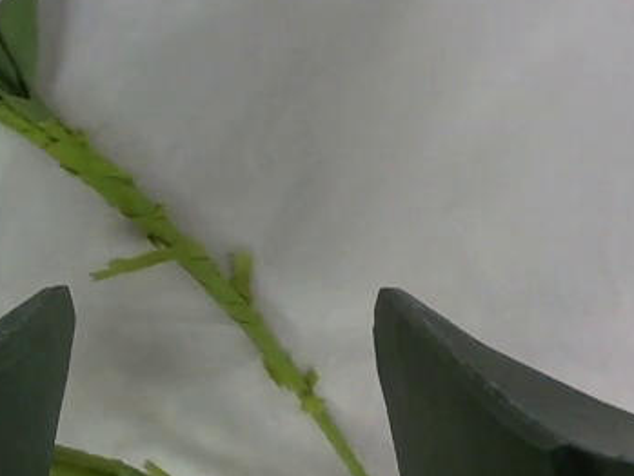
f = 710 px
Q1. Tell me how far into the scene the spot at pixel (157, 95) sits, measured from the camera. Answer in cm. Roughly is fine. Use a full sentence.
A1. From where the picture was taken, the spot at pixel (157, 95) is about 16 cm away.

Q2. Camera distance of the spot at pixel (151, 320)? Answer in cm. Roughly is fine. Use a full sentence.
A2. The z-distance from the camera to the spot at pixel (151, 320) is 18 cm.

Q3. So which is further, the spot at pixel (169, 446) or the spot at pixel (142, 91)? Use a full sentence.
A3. Looking at the spot at pixel (169, 446) and the spot at pixel (142, 91), the one further back is the spot at pixel (169, 446).

